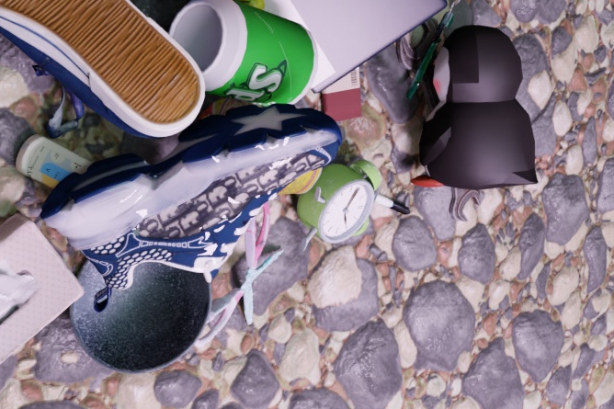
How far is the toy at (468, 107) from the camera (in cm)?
96.0
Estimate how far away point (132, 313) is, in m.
0.78
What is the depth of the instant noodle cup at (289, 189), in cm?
85.4
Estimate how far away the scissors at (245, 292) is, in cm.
85.3
